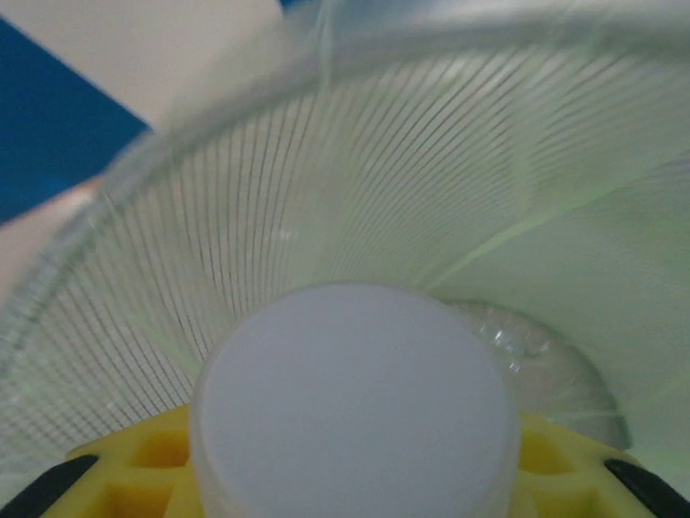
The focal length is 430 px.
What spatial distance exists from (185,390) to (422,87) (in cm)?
13.3

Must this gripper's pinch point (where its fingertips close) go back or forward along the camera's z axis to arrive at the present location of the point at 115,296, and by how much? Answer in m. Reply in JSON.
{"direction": "forward", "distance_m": 0.028}

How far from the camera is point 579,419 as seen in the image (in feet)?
1.002

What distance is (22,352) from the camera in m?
0.109

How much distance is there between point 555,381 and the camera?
316 millimetres

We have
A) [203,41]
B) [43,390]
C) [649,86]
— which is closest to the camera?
[649,86]

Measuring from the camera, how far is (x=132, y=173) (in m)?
0.110

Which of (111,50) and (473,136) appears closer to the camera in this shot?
(473,136)

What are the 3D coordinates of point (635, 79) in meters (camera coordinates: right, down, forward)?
(0.063, -0.039, 0.090)

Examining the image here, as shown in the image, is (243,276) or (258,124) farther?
(243,276)

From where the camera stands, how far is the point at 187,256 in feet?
0.442

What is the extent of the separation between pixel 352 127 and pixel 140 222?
0.210 ft

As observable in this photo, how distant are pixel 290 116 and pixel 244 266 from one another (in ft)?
0.215

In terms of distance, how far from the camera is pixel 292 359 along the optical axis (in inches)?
2.29

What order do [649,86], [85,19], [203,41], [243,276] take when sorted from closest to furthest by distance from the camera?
[649,86]
[243,276]
[85,19]
[203,41]

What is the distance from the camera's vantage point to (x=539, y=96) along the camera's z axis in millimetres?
102

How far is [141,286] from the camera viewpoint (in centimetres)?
12.8

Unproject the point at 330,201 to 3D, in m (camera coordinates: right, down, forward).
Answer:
(-0.004, -0.020, 0.147)

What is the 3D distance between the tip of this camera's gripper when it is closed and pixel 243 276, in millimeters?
81

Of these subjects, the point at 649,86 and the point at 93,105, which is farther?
the point at 93,105

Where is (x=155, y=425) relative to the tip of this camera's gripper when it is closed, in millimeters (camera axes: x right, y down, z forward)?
(-32, -6, -24)

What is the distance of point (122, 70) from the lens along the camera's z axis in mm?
252

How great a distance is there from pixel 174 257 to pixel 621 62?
12.6 cm

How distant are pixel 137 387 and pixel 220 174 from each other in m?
0.078

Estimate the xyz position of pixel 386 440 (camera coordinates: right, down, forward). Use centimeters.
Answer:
(0.5, 2.2, 5.0)

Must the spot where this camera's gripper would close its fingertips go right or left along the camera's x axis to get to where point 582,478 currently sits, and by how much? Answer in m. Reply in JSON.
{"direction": "right", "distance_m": 0.032}

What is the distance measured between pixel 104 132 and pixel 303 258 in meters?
0.210
